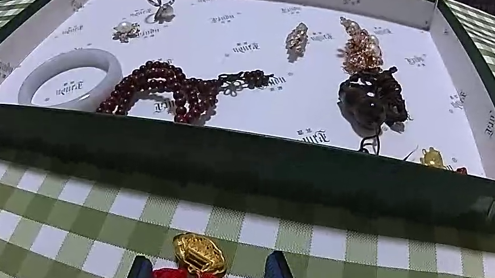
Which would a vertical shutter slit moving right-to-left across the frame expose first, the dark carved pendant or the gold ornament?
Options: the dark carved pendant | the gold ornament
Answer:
the dark carved pendant
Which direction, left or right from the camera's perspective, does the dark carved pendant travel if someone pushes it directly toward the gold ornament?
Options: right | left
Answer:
left
